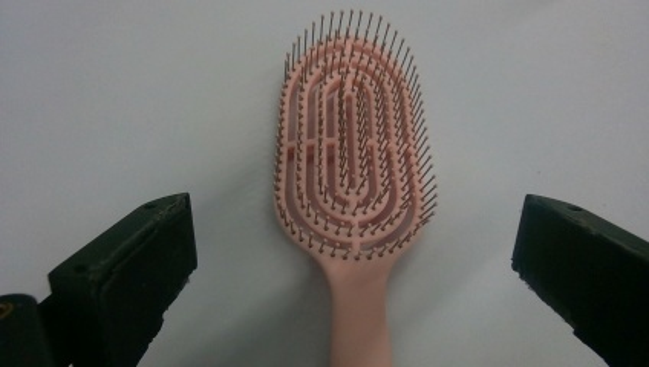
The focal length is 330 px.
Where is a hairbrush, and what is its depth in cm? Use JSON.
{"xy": [357, 187], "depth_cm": 15.1}
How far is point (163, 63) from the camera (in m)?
0.195
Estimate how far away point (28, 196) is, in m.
0.163
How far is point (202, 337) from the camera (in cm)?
14.1
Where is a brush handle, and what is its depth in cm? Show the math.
Location: (362, 349)
Edges: (332, 321), (386, 321)
Size in pixels = 386 − 332 = 54 px
True size ≈ 2.1 cm
Distance = focal length × true size / size in pixels = 330 × 2.1 / 54 = 12.8 cm
